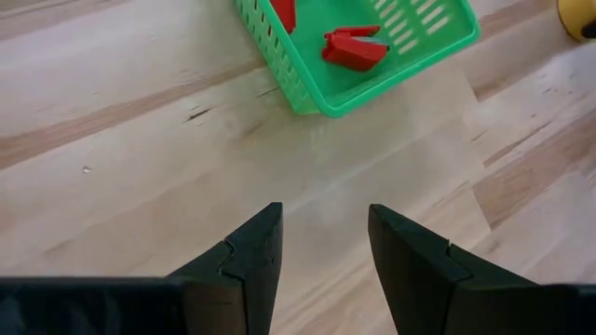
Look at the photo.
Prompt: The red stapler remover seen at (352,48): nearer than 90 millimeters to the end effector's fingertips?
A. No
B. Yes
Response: A

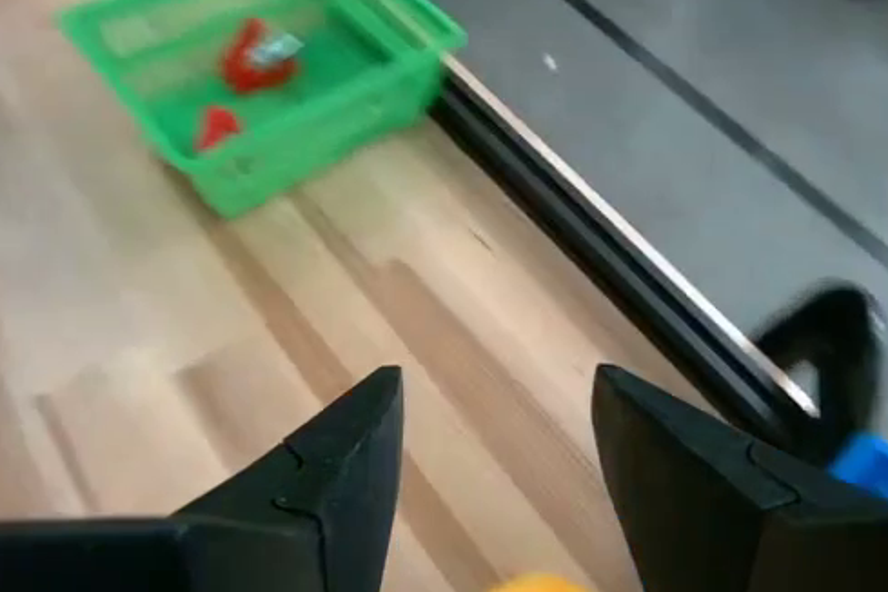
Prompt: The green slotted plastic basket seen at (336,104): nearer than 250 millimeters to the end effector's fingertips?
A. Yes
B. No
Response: A

